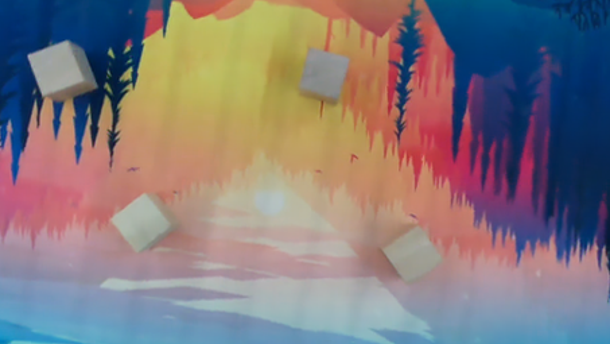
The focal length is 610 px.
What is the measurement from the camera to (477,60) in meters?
0.450

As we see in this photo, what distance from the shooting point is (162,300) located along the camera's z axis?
17.47 inches

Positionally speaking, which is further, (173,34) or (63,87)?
(173,34)

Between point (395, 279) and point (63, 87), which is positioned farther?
point (395, 279)

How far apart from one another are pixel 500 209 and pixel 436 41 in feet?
0.430

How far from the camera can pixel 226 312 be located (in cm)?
44.4

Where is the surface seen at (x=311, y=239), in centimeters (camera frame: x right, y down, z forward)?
(0.5, 5.0, 44.6)

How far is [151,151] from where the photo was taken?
1.466 feet

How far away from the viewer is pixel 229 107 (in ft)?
1.471

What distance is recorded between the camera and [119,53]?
17.67 inches

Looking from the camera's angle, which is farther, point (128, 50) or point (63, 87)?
point (128, 50)

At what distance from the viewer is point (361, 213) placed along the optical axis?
0.447m

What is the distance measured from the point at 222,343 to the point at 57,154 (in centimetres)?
18.5

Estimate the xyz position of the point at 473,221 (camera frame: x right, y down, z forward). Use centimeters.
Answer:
(12.3, 3.7, 44.7)

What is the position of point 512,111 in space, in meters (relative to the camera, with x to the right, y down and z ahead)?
(0.151, -0.044, 0.449)

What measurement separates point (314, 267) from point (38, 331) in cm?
20.9

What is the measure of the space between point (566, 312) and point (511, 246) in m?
0.063

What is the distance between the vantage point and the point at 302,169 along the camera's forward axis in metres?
0.447

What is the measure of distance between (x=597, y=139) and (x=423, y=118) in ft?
0.415

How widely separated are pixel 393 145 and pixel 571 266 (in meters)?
0.157

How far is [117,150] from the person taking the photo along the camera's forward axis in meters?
0.447
